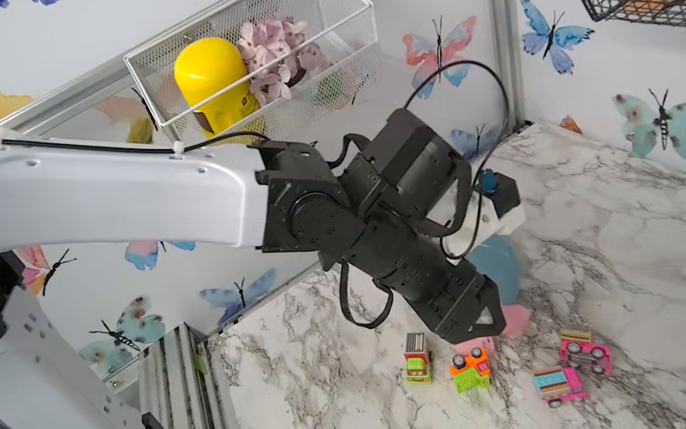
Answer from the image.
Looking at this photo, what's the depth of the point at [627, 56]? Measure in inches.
23.5 inches.
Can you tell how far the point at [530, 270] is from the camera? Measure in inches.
22.4 inches.
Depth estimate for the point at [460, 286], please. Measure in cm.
35.9 centimeters.
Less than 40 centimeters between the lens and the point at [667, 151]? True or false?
False.
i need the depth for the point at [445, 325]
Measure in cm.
36.4 centimeters.
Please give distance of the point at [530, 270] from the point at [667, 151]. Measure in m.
0.267 meters.
